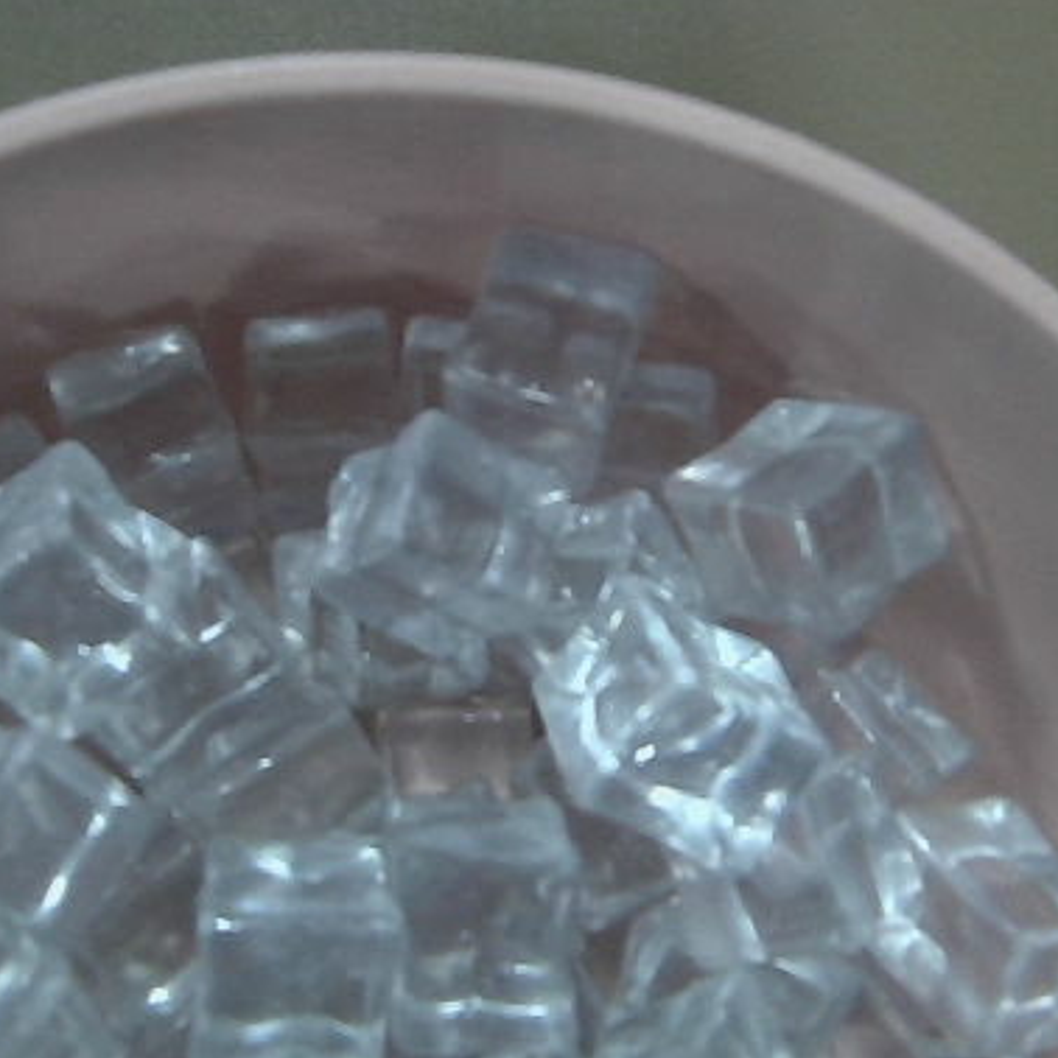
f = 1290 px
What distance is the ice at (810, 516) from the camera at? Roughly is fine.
16 cm
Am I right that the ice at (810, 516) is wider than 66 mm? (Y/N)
N
